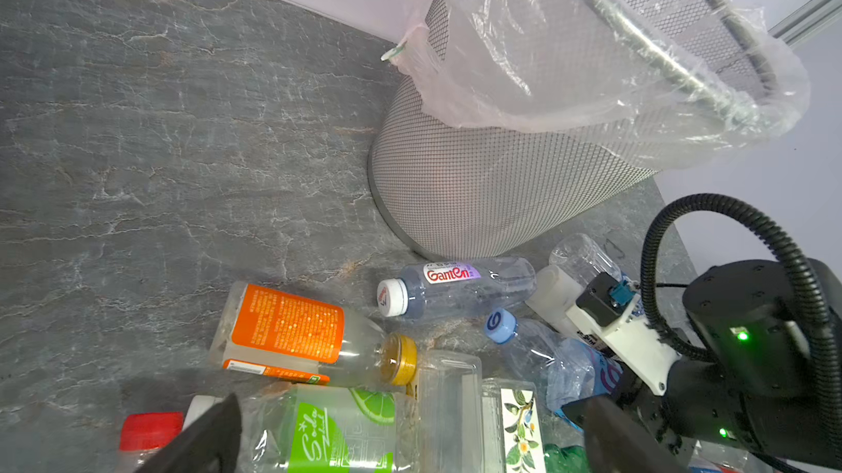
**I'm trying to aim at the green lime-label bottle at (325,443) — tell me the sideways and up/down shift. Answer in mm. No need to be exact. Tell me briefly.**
Just 51 millimeters left and 140 millimeters down.

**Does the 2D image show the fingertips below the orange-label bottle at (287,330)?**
Yes.

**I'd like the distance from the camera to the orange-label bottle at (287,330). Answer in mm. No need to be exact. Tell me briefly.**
Depth: 250 millimeters.

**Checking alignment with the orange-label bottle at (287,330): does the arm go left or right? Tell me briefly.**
Looks like left.

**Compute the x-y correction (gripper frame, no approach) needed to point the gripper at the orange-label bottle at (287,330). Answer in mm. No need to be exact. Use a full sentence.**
It's 81 millimeters left and 88 millimeters down in the gripper's frame.

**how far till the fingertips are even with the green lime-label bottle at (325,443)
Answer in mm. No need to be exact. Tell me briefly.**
The green lime-label bottle at (325,443): 87 millimeters.

